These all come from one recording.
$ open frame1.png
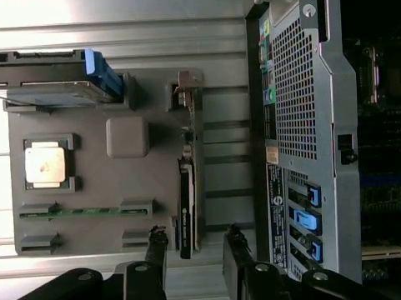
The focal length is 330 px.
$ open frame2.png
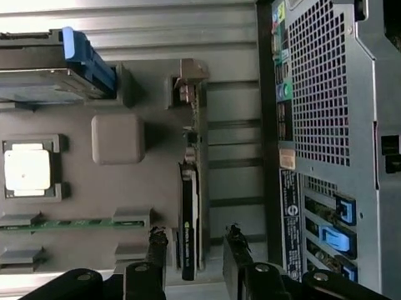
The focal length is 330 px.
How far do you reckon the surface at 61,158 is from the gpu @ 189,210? Roughly 148 mm.
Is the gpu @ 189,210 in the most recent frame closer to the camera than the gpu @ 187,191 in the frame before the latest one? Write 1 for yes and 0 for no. 1
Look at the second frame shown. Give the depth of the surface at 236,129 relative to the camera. Roughly 339 mm.
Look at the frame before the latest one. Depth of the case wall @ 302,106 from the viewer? Roughly 266 mm.
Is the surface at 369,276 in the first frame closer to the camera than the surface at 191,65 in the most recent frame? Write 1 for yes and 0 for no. 0
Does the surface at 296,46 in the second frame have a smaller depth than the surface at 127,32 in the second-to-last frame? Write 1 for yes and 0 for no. 1
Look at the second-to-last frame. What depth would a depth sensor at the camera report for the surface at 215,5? Roughly 374 mm.
